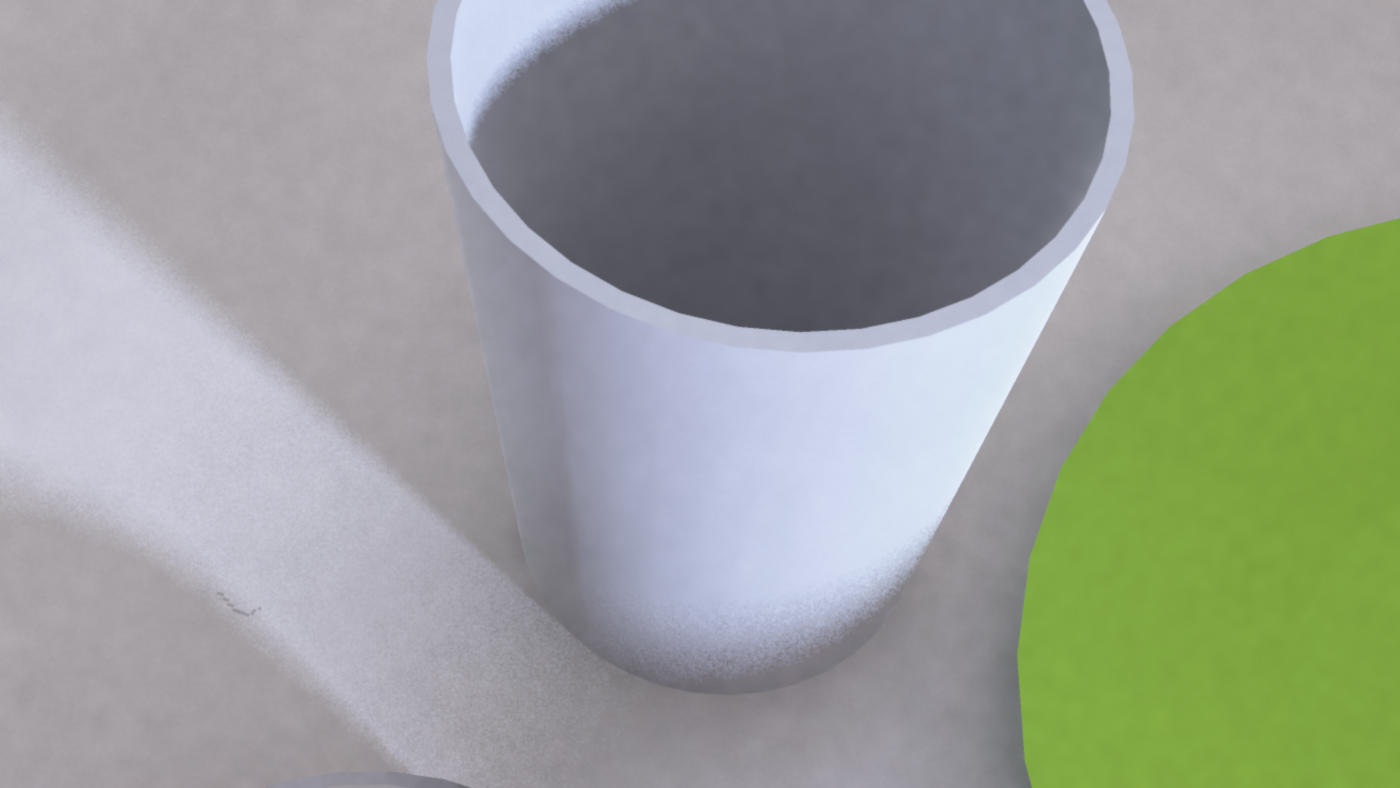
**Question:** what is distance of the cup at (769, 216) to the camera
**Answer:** roughly 0.435 meters

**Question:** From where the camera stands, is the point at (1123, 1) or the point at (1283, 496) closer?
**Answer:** the point at (1283, 496)

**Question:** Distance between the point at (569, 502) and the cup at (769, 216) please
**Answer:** roughly 0.069 meters

